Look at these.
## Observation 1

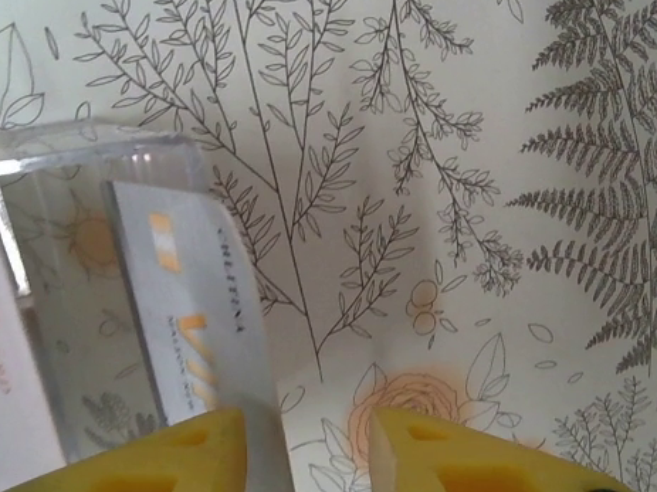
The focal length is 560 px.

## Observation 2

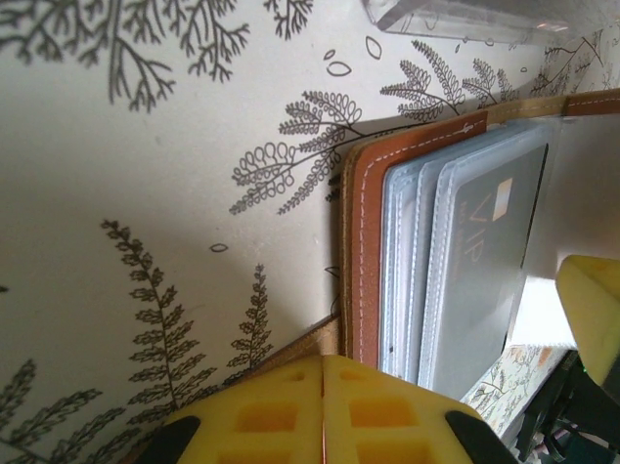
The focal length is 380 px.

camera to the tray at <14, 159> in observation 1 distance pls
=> about 0.107 m
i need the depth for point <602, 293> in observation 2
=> about 0.113 m
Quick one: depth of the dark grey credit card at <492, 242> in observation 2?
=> about 0.110 m
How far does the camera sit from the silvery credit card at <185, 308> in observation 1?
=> about 0.098 m
